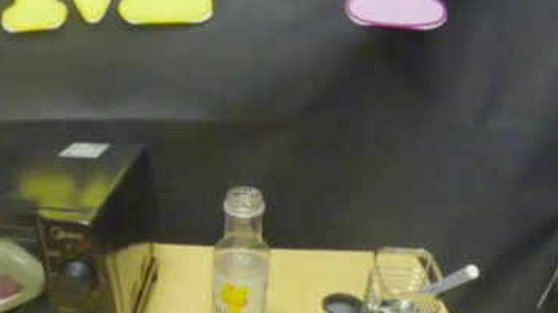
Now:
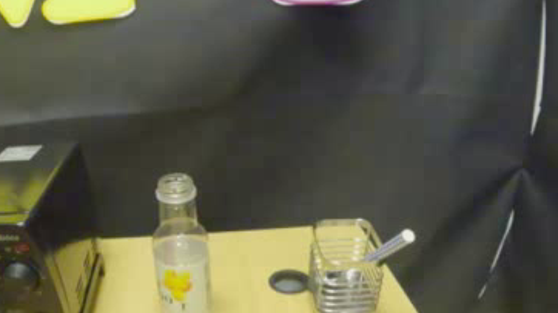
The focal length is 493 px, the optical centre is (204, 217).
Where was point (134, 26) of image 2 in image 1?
[210, 33]
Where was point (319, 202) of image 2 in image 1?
[380, 228]
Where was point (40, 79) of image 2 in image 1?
[111, 77]
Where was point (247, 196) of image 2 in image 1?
[310, 216]
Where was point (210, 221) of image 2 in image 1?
[273, 237]
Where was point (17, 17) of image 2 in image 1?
[93, 13]
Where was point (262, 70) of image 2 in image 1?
[337, 88]
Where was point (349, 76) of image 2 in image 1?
[422, 102]
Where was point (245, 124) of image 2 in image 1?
[315, 141]
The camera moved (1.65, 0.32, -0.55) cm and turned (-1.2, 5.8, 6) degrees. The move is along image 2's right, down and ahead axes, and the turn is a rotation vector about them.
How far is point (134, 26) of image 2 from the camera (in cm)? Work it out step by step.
Same point in image 1: (210, 33)
Lens distortion: too large to triangulate
Estimated depth ≈ 72.1 cm
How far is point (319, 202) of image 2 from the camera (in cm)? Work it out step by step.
Same point in image 1: (380, 228)
Lens distortion: too large to triangulate
Estimated depth ≈ 85.5 cm
